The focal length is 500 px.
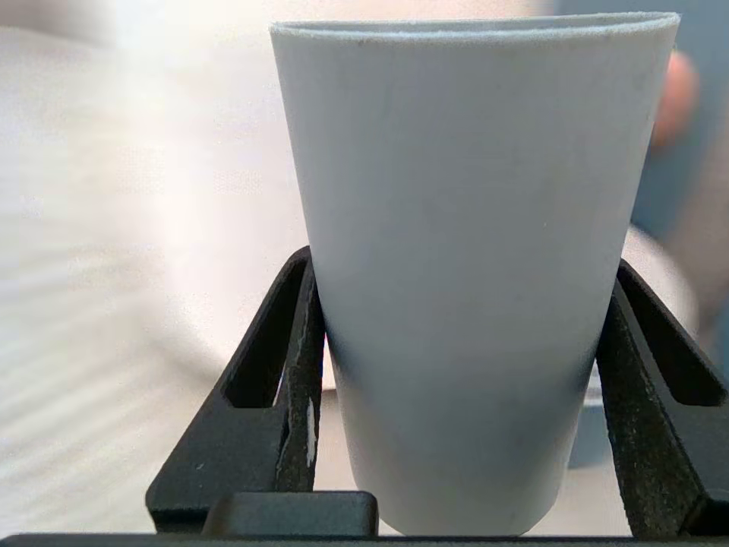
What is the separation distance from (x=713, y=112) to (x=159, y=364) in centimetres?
112.1

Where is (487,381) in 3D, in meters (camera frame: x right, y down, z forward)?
(0.022, 0.019, 0.085)

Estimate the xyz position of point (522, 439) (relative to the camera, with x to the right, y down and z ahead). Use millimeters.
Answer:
(31, 33, 95)

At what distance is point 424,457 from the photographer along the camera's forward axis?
10.0 cm

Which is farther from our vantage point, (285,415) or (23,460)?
(23,460)

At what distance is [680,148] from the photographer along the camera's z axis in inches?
39.61

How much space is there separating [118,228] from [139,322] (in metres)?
0.122

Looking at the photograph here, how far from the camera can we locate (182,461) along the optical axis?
7.1 cm

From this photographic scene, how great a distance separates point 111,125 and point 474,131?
2.032 feet

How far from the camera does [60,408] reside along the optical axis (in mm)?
280

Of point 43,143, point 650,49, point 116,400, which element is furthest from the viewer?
point 43,143

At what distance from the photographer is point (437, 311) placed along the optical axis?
0.257 ft

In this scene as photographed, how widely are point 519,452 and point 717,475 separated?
41mm

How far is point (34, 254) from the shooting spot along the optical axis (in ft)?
1.290

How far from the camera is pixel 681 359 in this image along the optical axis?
0.086m

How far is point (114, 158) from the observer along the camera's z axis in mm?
519

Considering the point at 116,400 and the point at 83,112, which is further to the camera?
the point at 83,112

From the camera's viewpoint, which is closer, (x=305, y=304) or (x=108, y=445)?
(x=305, y=304)

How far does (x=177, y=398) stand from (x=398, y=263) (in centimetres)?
24.7

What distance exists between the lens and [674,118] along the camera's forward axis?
982mm

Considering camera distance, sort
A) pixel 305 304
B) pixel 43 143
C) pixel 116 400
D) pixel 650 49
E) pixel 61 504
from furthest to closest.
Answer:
pixel 43 143, pixel 116 400, pixel 61 504, pixel 305 304, pixel 650 49

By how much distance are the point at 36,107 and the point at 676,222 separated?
47.84 inches

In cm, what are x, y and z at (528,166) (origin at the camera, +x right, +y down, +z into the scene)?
(2.2, -1.4, 6.4)
